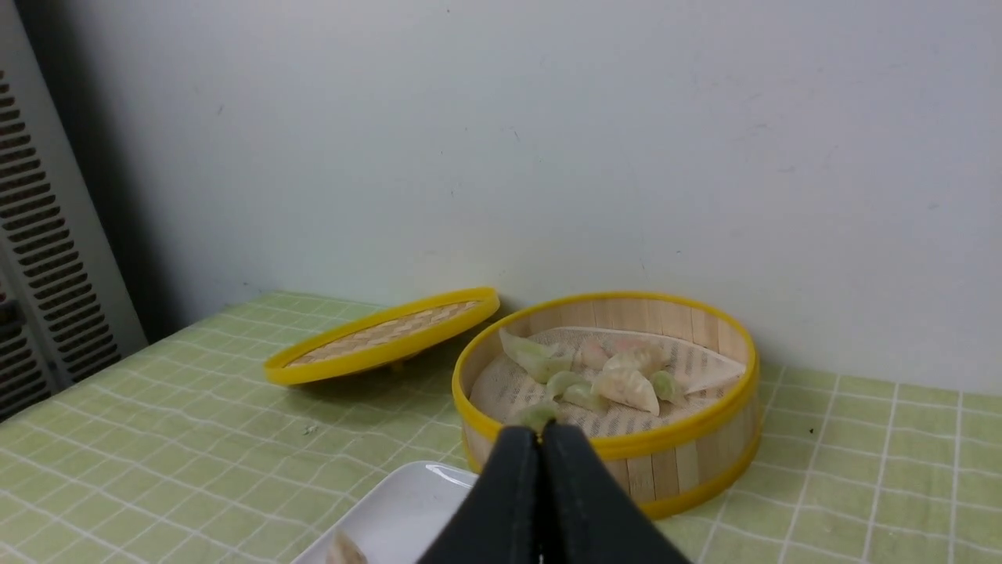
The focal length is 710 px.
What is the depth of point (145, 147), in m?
1.129
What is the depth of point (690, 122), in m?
0.636
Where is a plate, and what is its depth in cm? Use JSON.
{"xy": [394, 522], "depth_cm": 55.9}
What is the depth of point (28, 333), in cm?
104.5
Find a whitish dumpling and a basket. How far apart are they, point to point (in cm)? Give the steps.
Whitish dumpling: at (621, 385), depth ≈ 59.9 cm
Basket: at (676, 460), depth ≈ 50.5 cm
Gap in the image plane ≈ 4.9 cm
Depth gap = 59.9 - 50.5 = 9.4 cm
Distance = sqrt(gap in the image plane^2 + depth gap^2) = sqrt(4.9^2 + 9.4^2) = 10.6 cm
